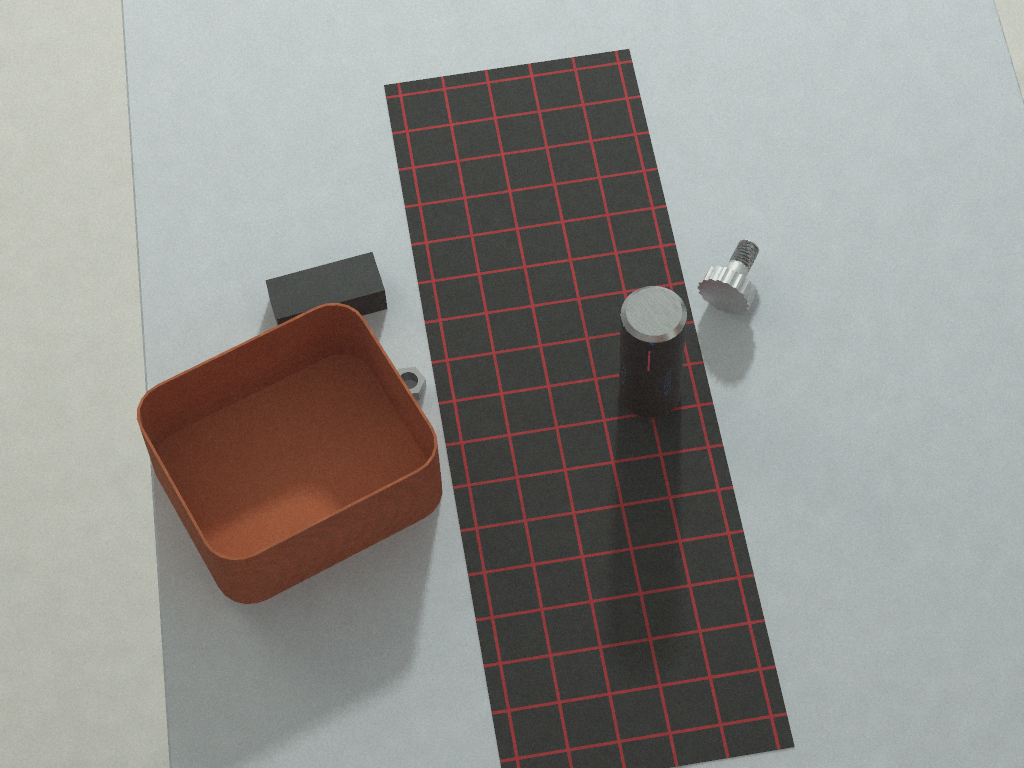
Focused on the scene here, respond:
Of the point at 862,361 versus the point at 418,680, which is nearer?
the point at 418,680

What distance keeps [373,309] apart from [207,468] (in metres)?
0.204

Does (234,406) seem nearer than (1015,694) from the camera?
No

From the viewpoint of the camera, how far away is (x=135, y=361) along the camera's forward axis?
281.9 centimetres

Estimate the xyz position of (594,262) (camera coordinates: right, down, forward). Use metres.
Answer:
(0.072, -0.107, 2.084)

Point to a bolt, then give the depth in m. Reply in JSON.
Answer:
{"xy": [731, 281], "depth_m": 2.017}

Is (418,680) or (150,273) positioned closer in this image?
(418,680)

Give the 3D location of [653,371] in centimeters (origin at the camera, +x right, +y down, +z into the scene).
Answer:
(11.5, -1.0, 193.2)

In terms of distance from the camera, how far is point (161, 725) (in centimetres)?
259.2

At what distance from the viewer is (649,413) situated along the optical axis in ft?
6.543

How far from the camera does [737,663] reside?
1.895m

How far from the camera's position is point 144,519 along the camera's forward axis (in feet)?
8.911

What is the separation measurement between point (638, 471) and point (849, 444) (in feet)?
0.587

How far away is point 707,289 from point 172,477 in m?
0.481

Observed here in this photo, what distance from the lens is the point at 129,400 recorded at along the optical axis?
279.3cm

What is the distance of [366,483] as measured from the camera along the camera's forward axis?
1.980 m

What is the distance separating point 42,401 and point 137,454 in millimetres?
138

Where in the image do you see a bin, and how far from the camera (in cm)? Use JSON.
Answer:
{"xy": [291, 452], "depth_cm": 199.6}

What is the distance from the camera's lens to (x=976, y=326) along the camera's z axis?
2.043 metres
